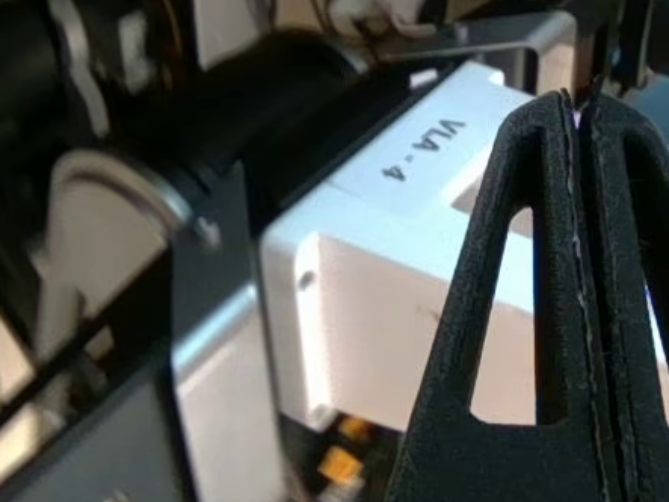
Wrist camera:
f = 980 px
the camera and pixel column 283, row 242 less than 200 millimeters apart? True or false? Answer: false
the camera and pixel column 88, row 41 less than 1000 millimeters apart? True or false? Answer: true
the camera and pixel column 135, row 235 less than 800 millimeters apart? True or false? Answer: true
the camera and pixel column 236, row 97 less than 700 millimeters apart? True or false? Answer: true
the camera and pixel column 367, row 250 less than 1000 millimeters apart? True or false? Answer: true
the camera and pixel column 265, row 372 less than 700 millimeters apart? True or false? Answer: true
